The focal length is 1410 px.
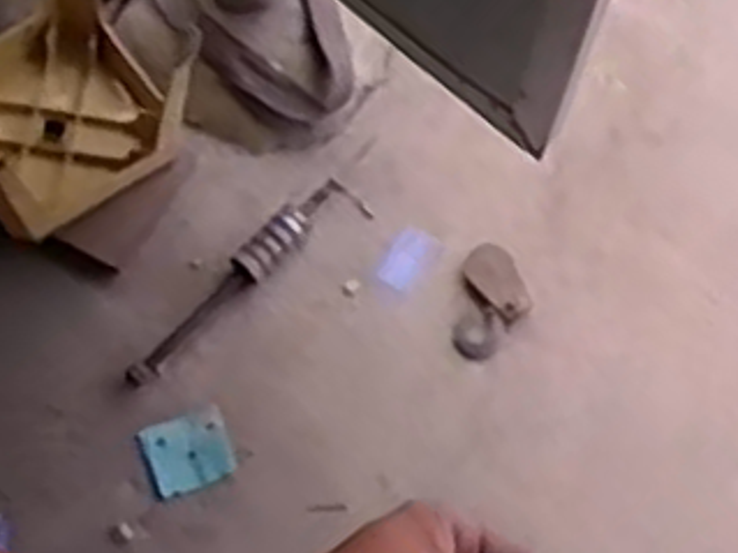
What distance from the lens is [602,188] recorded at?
6.077ft

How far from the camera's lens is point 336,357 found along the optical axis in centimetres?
172.9

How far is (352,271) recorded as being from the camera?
1773 mm

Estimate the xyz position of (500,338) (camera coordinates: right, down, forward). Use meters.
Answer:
(0.164, 0.078, 1.745)

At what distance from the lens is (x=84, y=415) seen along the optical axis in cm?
169.1

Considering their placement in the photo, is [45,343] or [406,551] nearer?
[406,551]

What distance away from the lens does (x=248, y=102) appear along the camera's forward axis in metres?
1.801

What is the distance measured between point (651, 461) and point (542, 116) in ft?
1.787

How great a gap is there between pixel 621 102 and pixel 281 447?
66.4 cm

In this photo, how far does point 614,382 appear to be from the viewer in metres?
1.718

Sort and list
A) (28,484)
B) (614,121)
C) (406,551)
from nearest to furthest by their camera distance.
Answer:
(406,551) < (28,484) < (614,121)

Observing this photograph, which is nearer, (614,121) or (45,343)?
(45,343)

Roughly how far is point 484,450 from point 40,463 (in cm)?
52.4

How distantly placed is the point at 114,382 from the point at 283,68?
448mm

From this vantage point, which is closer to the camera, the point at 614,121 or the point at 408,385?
the point at 408,385

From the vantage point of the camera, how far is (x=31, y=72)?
1.844 meters

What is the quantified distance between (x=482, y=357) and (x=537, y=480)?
0.554 ft

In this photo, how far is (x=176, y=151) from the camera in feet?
5.827

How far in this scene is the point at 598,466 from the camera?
167.4cm

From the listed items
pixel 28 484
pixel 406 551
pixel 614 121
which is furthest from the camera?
pixel 614 121

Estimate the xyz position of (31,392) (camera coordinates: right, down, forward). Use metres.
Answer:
(-0.399, 0.137, 1.691)

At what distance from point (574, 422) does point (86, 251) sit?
2.116 ft

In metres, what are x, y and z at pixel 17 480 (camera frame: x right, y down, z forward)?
(-0.410, 0.238, 1.665)
